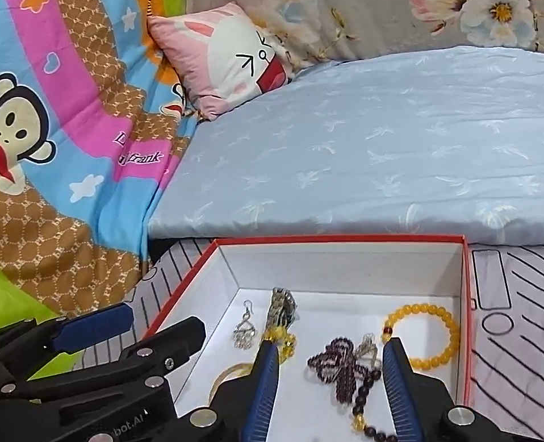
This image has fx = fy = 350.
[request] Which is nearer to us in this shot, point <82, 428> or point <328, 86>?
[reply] point <82, 428>
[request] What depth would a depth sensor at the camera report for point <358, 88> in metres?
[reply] 0.772
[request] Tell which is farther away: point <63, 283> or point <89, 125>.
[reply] point <89, 125>
